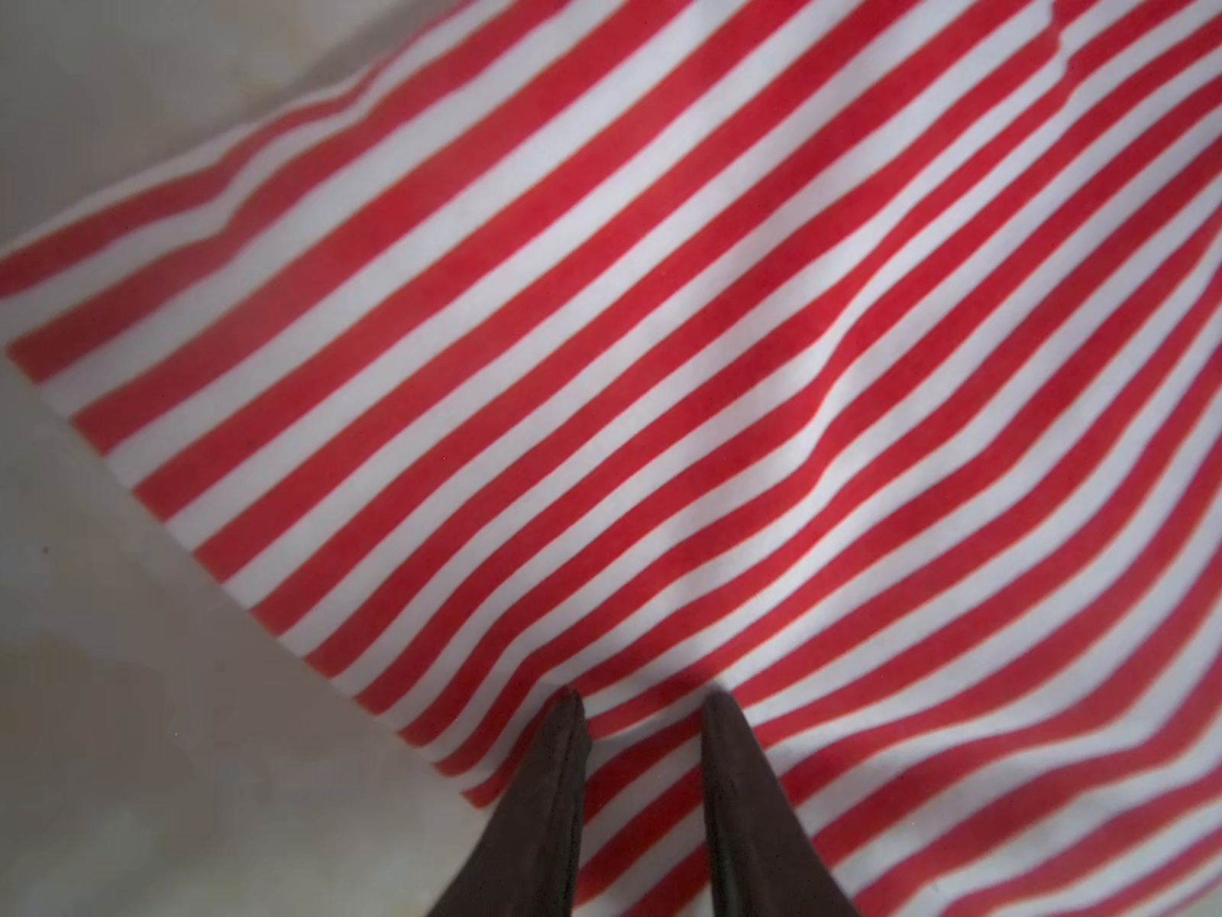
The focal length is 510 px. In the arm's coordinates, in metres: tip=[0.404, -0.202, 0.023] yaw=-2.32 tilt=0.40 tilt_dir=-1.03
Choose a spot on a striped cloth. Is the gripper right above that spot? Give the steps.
Striped cloth: pixel (790, 351)
Where the gripper would land: (632, 735)
Gap right in the image ~ 0.026 m
Gap up in the image ~ 0.066 m
Image right, in the arm's axes = (cos(yaw), sin(yaw)) = (cos(-2.32), sin(-2.32)) = (-0.681, -0.732)
Image up, in the arm's axes = (-sin(yaw), cos(yaw)) = (0.732, -0.681)
Move = gap right * image right + gap up * image up = 0.026 * (-0.681, -0.732) + 0.066 * (0.732, -0.681) = (0.031, -0.064) m
Goal = tip + move = (0.404, -0.202) + (0.031, -0.064) = (0.435, -0.266) m
Length of the move = sqrt(0.031**2 + (-0.064)**2) = 0.071 m
Lined up (within 0.02 m)? 0.071 >= 0.02, so no
